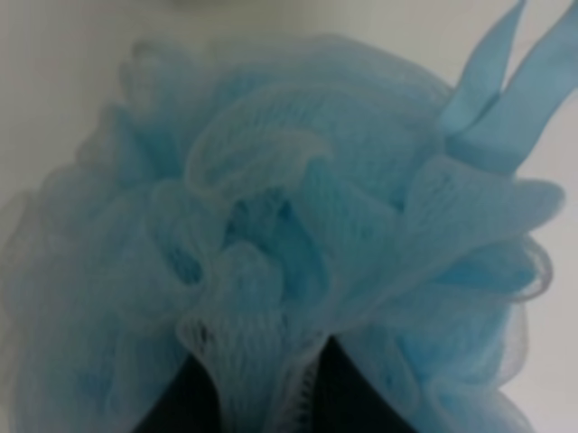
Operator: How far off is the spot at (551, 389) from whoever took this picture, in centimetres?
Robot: 34 centimetres
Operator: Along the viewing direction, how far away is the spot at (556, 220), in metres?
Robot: 0.32 metres
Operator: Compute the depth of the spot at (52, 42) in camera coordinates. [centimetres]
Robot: 34 centimetres
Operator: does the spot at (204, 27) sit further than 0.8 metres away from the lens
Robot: no
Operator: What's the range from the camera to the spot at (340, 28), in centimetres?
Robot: 32 centimetres
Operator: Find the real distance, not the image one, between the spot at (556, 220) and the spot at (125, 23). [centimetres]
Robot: 28 centimetres
